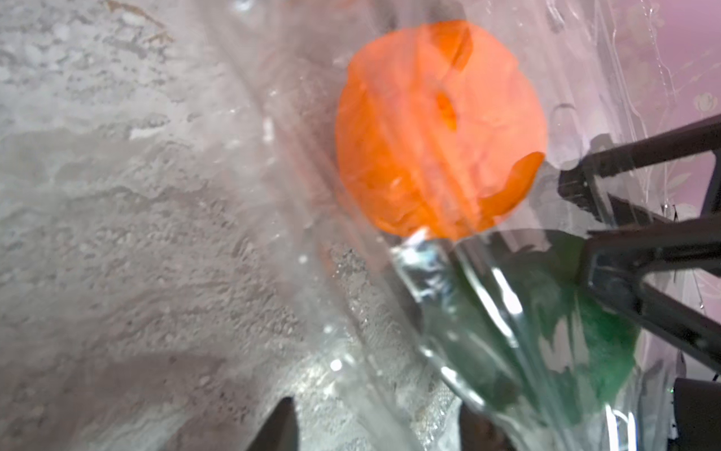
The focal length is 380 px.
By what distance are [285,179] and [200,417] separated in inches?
2.63

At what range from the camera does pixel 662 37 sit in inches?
17.90

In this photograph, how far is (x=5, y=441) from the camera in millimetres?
82

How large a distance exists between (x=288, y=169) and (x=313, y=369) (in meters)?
0.06

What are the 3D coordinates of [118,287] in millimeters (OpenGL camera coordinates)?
(-58, -14, -95)

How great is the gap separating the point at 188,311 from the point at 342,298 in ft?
0.17

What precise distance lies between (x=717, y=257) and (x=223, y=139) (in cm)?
13.4

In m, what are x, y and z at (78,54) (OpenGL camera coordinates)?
(-0.069, 0.039, -0.094)

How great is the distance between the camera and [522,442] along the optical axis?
0.13 metres

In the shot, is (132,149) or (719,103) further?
(719,103)

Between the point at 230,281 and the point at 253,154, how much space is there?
3.7 centimetres

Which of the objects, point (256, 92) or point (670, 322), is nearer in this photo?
point (670, 322)

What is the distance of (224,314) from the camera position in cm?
11.1

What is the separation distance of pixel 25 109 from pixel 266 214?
2.38 inches

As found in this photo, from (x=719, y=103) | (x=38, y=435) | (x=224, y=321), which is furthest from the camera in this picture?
(x=719, y=103)

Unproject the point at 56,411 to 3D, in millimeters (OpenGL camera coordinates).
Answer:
(-64, -36, -87)

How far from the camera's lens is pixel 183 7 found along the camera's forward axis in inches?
4.37

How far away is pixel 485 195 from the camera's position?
116 millimetres

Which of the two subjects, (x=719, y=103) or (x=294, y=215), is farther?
(x=719, y=103)

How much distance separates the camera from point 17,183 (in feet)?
0.28

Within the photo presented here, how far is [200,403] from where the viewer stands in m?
0.10

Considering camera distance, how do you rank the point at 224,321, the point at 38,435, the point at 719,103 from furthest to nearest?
the point at 719,103 > the point at 224,321 > the point at 38,435

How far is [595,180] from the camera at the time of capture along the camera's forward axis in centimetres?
15.9
